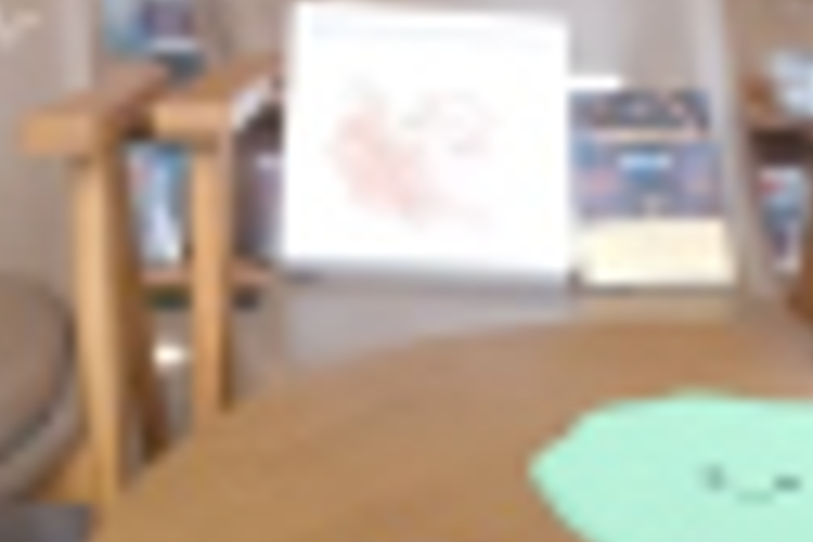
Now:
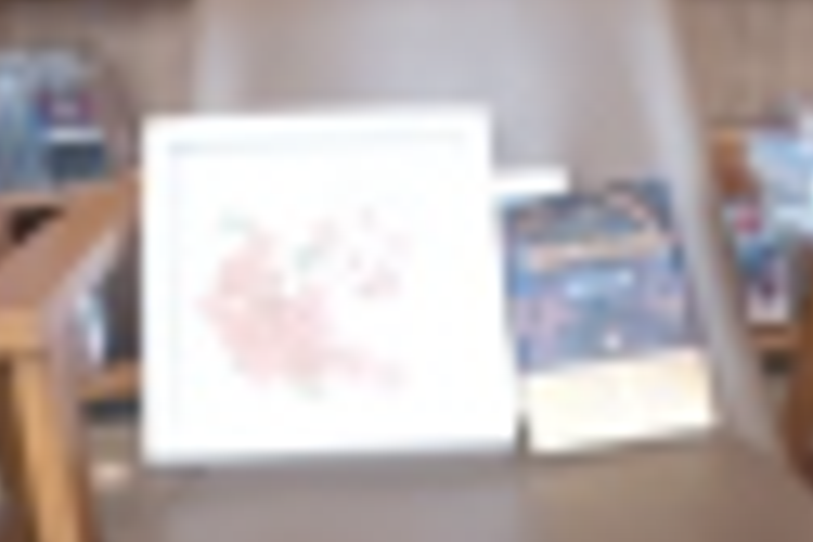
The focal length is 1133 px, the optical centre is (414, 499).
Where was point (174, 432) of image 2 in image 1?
[301, 239]
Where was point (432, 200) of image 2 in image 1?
[517, 87]
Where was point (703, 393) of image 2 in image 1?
[723, 254]
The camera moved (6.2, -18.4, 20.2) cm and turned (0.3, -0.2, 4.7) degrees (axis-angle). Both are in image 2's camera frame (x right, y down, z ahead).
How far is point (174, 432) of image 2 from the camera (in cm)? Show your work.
Match in image 1: (301, 239)
Lens distortion: small
Without the rotation = (301, 239) rotated by (-0.3, 0.2, -4.7) degrees = (284, 255)
Shift in y = 255 - 432 = -177 px
Pixels from centre = 255 - 499 = -244 px
Depth = (focal length * move down - pixels from centre * move ahead) / shift = (1133 * (-18.4) - (-244) * 20.2) / (-177) = (-20847.2 - (-4928.8)) / (-177) = -15918.4 / (-177) = 89.9 cm
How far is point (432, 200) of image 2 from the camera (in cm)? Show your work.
Match in image 1: (517, 87)
Lens distortion: too large to triangulate
Depth by eye: about 92.9 cm
